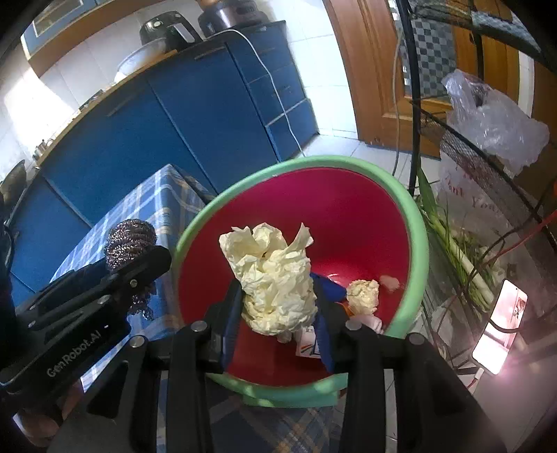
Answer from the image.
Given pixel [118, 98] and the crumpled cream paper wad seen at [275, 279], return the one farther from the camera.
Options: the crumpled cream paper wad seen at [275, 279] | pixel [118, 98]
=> pixel [118, 98]
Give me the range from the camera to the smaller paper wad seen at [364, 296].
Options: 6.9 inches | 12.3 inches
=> 12.3 inches
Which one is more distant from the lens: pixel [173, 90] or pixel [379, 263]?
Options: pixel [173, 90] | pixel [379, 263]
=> pixel [173, 90]
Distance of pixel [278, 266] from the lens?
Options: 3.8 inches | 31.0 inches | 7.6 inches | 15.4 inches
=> 3.8 inches
